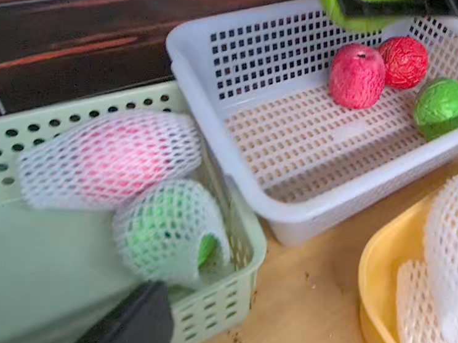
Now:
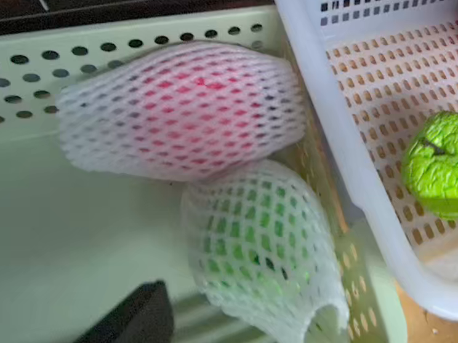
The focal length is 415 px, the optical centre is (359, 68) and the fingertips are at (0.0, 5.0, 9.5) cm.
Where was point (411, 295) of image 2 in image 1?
[263, 214]
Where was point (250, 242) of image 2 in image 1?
[162, 228]
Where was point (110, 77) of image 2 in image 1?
[57, 138]
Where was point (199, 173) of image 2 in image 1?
[124, 196]
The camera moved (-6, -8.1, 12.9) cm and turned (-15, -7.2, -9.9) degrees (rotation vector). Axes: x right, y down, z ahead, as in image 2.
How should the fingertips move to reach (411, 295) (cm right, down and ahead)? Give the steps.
Same point in image 1: (263, 214)
Lens distortion: small
With the camera's turn undone = (263, 214) rotated by (15, 7.2, 9.9) degrees = (307, 86)
Shift in y = 86 − 295 = -209 px
Pixels from centre = 86 − 68 = 18 px
Depth = (focal length × move down − pixels from centre × move ahead) / shift = (415 × (-8.1) − 18 × 12.9) / (-209) = (-3361.5 − 232.2) / (-209) = -3593.7 / (-209) = 17.2 cm
Right of the camera ≈ 2.1 cm
Down from the camera ≈ 8.8 cm
From the fingertips = (right, down, depth) − fingertips = (2.1, 8.8, 17.2) − (0.0, 5.0, 9.5) = (2.1, 3.8, 7.7) cm
Between the fingers? no
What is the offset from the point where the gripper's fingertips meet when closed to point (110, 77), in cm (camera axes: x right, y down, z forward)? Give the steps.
Same point in image 1: (57, 138)
Lens distortion: small
With the camera's turn undone = (57, 138) rotated by (15, 7.2, 9.9) degrees = (131, -17)
Shift in y = -17 − 77 = -94 px
Pixels from centre = -17 − 68 = -85 px
Depth = (focal length × move down − pixels from centre × move ahead) / shift = (415 × (-8.1) − (-85) × 12.9) / (-94) = (-3361.5 − (-1096.5)) / (-94) = -2265 / (-94) = 24.1 cm
Right of the camera ≈ -14.6 cm
Down from the camera ≈ 0.4 cm
From the fingertips = (right, down, depth) − fingertips = (-14.6, 0.4, 24.1) − (0.0, 5.0, 9.5) = (-14.6, -4.6, 14.6) cm
Between the fingers? no
